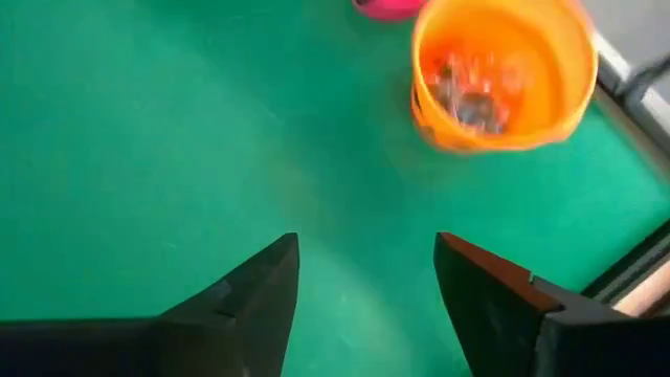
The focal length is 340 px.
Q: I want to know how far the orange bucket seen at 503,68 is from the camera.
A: Approximately 334 mm.
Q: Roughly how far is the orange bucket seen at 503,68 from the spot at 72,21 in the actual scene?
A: About 492 mm.
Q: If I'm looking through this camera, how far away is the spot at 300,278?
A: Around 378 mm.
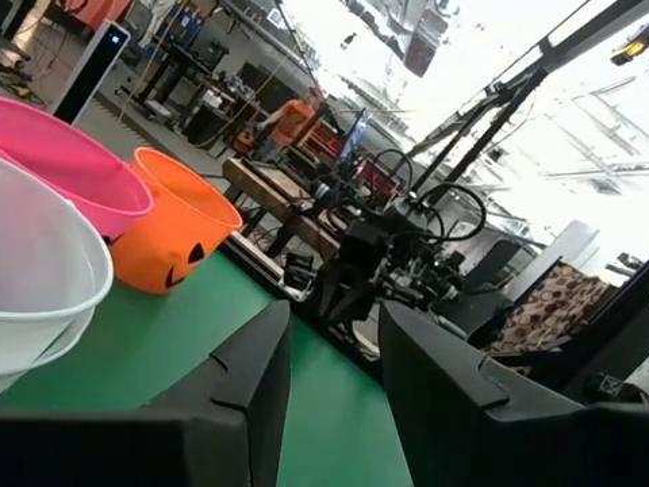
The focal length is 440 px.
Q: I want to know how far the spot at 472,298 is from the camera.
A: Approximately 3595 mm.
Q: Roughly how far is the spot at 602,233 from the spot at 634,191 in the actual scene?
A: About 486 mm.
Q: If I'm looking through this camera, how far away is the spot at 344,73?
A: Around 5248 mm.
